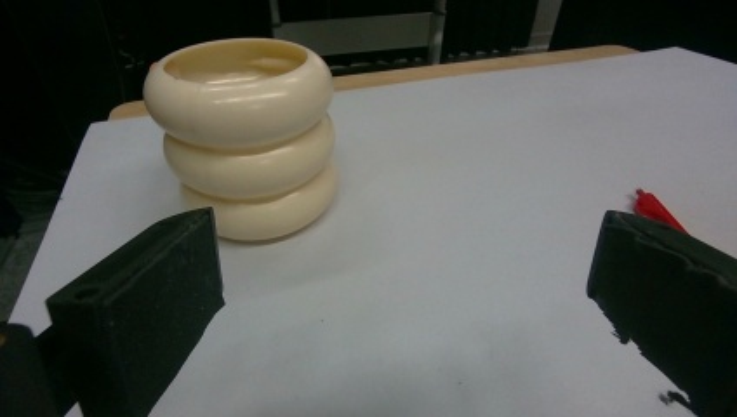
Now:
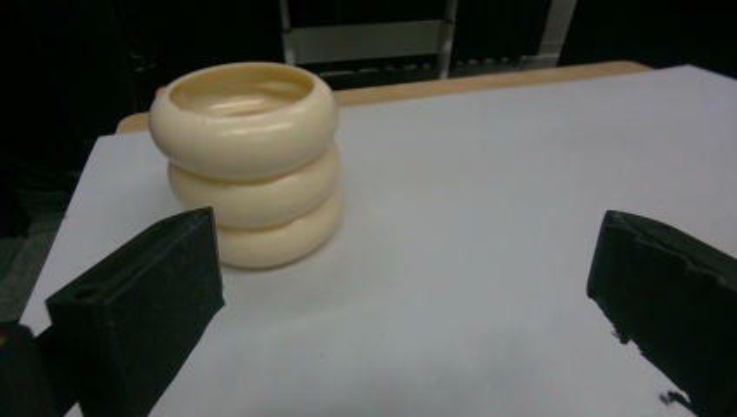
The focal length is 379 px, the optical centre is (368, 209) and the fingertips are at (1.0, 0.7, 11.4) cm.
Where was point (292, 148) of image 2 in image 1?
[287, 117]
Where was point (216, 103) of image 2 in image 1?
[210, 79]
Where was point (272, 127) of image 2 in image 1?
[266, 96]
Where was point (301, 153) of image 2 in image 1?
[295, 123]
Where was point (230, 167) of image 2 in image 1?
[226, 135]
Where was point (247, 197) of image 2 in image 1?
[244, 167]
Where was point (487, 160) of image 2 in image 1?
[480, 138]
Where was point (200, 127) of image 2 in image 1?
[195, 95]
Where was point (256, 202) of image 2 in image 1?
[252, 173]
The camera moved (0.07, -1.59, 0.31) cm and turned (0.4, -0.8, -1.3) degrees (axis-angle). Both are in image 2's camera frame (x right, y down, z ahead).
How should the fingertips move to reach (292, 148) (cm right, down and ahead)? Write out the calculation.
Match in image 1: (287, 117)
Lens distortion: small
Without the rotation = (287, 117) rotated by (-0.4, 0.8, 1.3) degrees = (295, 118)
Disparity in y = 118 − 148 = -30 px
Pixels from centre = 118 − 209 = -91 px
Depth = (focal length × move down − pixels from centre × move ahead) / disparity = (379 × (-1.59) − (-91) × 0.31) / (-30) = (-602.61 − (-28.21)) / (-30) = -574.4 / (-30) = 19.1 cm
Right of the camera = (x − centre x) × depth / focal length = (292 − 368) × 19.1 / 379 = -3.8 cm
Down from the camera = (y − centre y) × depth / focal length = (148 − 209) × 19.1 / 379 = -3.1 cm
Offset = (right, down, depth) − fingertips = (-3.8, -3.1, 19.1) − (1.0, 0.7, 11.4) = (-4.8, -3.8, 7.7) cm
Would closing now pinch that exact spot? no
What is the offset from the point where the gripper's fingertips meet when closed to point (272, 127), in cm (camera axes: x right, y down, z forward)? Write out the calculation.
Match in image 1: (266, 96)
Lens distortion: small
Without the rotation = (266, 96) rotated by (-0.4, 0.8, 1.3) degrees = (274, 97)
Disparity in y = 97 − 127 = -30 px
Pixels from centre = 97 − 209 = -112 px
Depth = (focal length × move down − pixels from centre × move ahead) / disparity = (379 × (-1.59) − (-112) × 0.31) / (-30) = (-602.61 − (-34.72)) / (-30) = -567.89 / (-30) = 18.9 cm
Right of the camera = (x − centre x) × depth / focal length = (272 − 368) × 18.9 / 379 = -4.8 cm
Down from the camera = (y − centre y) × depth / focal length = (127 − 209) × 18.9 / 379 = -4.1 cm
Offset = (right, down, depth) − fingertips = (-4.8, -4.1, 18.9) − (1.0, 0.7, 11.4) = (-5.8, -4.8, 7.5) cm
Would closing now pinch that exact spot? no
